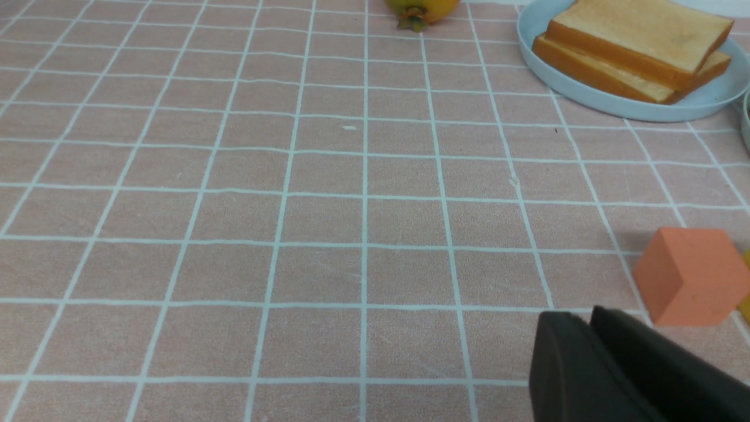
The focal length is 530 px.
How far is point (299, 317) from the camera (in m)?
0.247
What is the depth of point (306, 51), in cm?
41.3
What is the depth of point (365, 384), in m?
0.226
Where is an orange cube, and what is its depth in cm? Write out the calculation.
Location: (689, 275)
Edge pixels: (691, 228), (691, 326)
Apparent size = 326 - 228 = 98 px
Real size ≈ 4.8 cm
Depth = focal length * real size / apparent size = 530 * 4.8 / 98 = 26.0 cm
